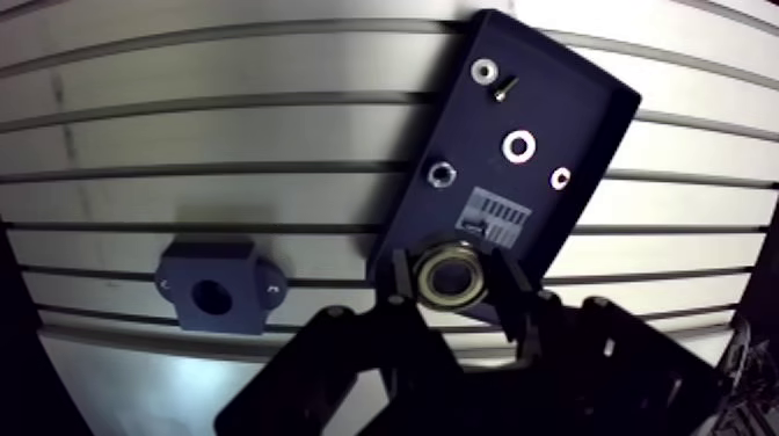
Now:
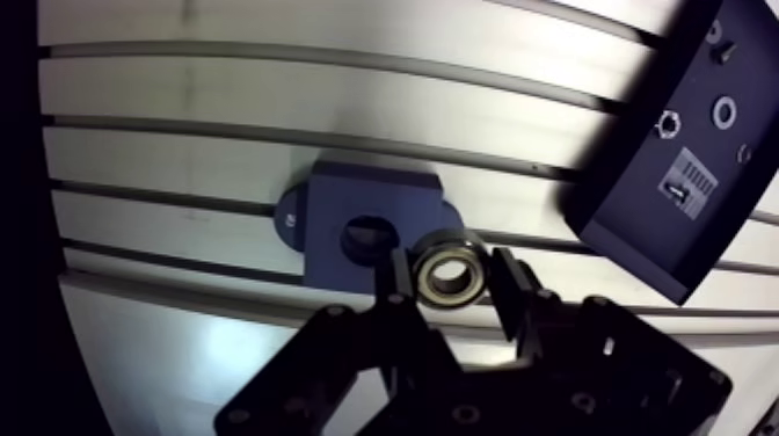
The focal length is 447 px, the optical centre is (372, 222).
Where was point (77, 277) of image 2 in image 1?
[51, 331]
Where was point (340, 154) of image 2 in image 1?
[187, 236]
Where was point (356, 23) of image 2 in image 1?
[172, 144]
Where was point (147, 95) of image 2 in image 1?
[63, 207]
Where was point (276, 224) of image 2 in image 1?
[157, 287]
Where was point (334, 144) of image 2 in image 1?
[182, 229]
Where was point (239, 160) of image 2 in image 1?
[127, 246]
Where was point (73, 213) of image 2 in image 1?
[40, 287]
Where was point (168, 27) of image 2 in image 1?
[63, 161]
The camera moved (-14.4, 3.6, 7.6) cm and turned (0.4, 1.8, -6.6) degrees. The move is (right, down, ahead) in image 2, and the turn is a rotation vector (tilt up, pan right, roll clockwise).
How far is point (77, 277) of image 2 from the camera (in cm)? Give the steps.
Match in image 1: (51, 331)
Lens distortion: too large to triangulate
Depth ≈ 30.1 cm
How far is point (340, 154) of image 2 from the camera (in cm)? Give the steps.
Match in image 1: (187, 236)
Lens distortion: too large to triangulate
Depth ≈ 26.2 cm
